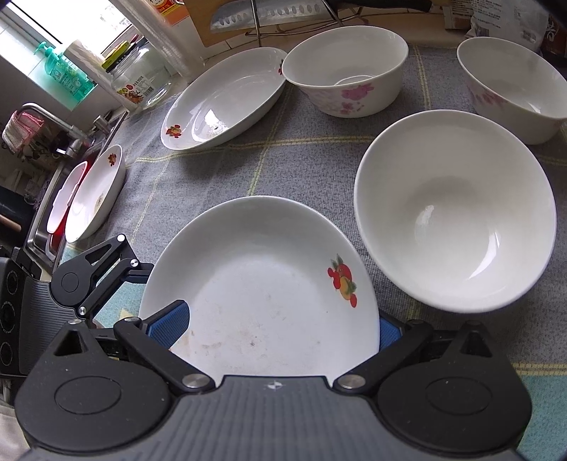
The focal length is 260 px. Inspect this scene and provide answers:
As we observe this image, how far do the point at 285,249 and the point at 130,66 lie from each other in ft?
1.581

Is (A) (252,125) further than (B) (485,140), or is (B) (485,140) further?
(A) (252,125)

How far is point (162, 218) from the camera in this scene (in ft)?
0.893

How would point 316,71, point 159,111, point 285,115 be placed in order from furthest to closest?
point 159,111
point 285,115
point 316,71

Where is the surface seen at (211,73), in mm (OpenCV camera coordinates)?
(-89, -240, 312)

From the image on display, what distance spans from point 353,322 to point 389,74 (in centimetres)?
16.2

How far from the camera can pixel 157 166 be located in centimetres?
32.5

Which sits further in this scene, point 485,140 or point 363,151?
point 363,151

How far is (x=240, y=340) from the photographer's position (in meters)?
0.174

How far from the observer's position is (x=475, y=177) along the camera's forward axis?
122mm

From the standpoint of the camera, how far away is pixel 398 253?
0.129m

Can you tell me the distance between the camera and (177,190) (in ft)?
0.918

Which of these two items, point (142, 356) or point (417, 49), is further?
point (417, 49)

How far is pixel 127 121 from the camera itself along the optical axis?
19.39 inches

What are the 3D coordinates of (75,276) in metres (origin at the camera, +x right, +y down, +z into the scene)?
(-0.166, 0.027, 0.174)

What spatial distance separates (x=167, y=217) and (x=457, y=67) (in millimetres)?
353

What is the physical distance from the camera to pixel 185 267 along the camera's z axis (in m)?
0.186

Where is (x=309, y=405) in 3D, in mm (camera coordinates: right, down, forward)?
(8, 35, 49)

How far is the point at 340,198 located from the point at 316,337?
0.099 meters

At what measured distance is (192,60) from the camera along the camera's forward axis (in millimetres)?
370

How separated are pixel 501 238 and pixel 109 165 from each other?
0.532 metres

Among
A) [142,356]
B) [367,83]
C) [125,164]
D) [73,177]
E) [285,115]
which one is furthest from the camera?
[73,177]

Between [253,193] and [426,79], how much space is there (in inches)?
8.05
